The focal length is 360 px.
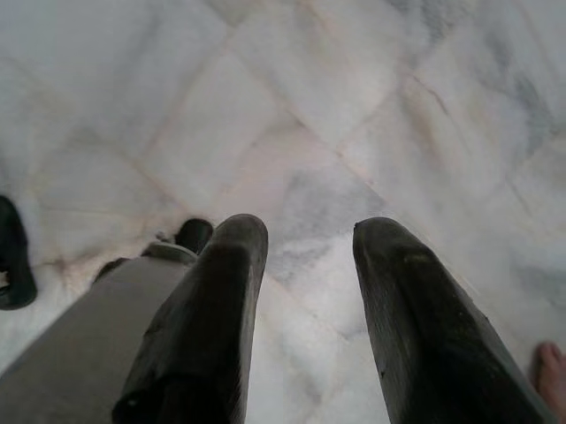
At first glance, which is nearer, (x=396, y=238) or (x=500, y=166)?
(x=396, y=238)

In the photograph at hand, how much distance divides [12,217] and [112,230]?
16.0 cm

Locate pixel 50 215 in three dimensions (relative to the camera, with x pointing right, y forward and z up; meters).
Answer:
(-0.395, 0.608, -0.015)

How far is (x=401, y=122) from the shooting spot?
67.9 centimetres

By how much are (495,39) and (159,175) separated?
27.18 inches

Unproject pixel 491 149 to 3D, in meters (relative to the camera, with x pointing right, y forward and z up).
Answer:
(0.418, 0.707, 0.115)

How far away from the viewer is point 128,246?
0.629 m

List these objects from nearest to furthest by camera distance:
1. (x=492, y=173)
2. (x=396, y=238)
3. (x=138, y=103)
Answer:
(x=396, y=238) < (x=138, y=103) < (x=492, y=173)

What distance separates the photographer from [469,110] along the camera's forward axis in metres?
0.694

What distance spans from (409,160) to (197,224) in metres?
0.419

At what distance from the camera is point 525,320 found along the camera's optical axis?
2.637 feet

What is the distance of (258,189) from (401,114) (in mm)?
307

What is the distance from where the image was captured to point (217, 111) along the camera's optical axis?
0.631 metres

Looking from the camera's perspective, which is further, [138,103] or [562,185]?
[562,185]

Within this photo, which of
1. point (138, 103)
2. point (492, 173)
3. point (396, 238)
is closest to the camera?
point (396, 238)

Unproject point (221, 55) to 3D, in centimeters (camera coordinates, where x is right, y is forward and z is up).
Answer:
(-10.6, 62.4, 26.7)

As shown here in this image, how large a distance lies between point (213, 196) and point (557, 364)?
87.8 centimetres

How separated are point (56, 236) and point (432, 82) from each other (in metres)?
0.741

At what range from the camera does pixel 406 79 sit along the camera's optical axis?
67.4 centimetres

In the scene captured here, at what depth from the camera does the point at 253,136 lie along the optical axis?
643 millimetres

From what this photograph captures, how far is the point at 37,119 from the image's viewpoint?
0.596 m

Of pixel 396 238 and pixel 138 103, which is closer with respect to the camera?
pixel 396 238

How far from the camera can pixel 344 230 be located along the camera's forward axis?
67.8 cm
